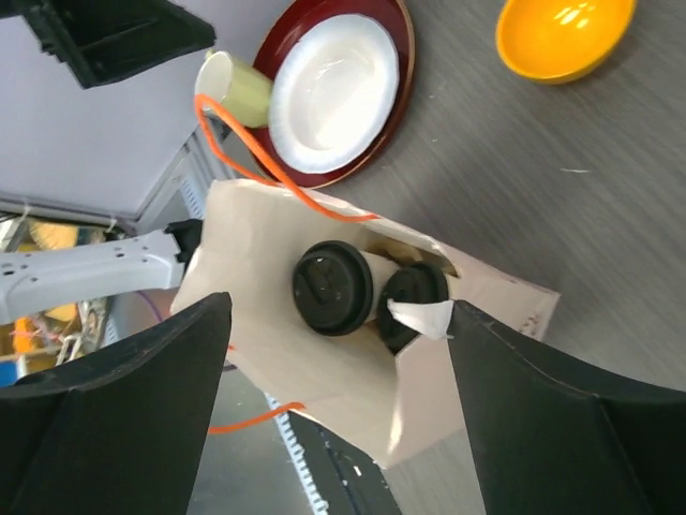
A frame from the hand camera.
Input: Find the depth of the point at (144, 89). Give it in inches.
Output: 26.6 in
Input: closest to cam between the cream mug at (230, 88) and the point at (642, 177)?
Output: the point at (642, 177)
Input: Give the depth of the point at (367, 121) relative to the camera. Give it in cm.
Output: 52.1 cm
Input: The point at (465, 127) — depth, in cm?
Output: 48.1 cm
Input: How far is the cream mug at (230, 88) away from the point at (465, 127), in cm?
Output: 31.0 cm
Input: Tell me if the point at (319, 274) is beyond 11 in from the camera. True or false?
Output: true
